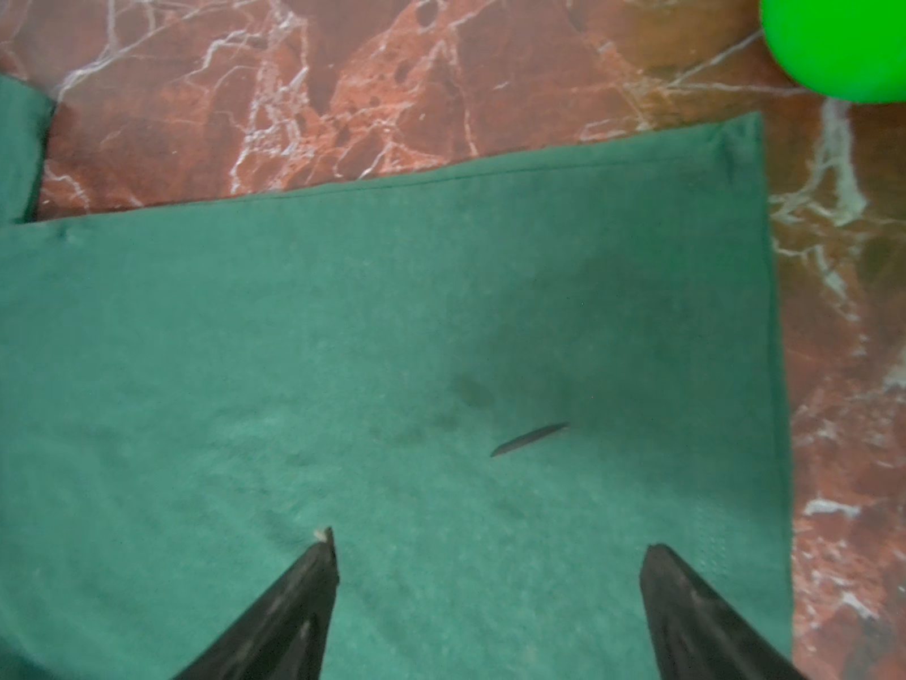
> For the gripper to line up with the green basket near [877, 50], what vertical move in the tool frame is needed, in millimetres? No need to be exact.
up by 106
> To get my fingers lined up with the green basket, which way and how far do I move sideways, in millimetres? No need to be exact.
right by 102
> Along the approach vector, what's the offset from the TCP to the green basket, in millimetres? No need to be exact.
55
